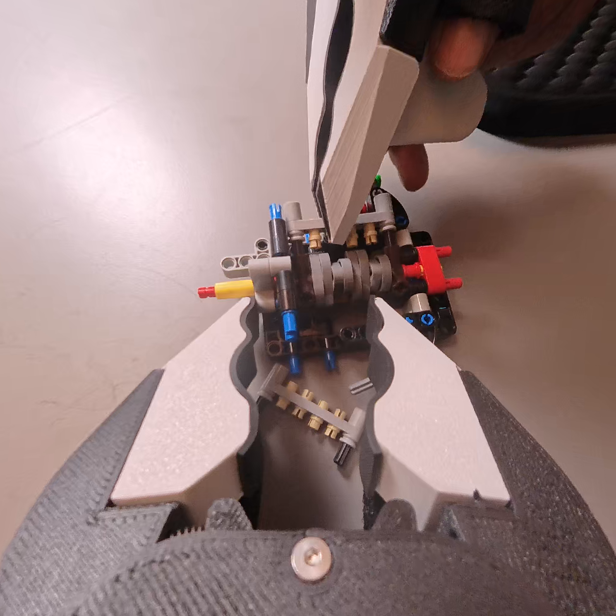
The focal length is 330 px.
The scene depth at the pale desk at 67,149 is nineteen centimetres.
Given point 519,188 and point 42,553, the farther one from the lens is point 519,188.
Measured in 3D, the distance from the pale desk at 67,149 to point 568,261 is twenty-eight centimetres.
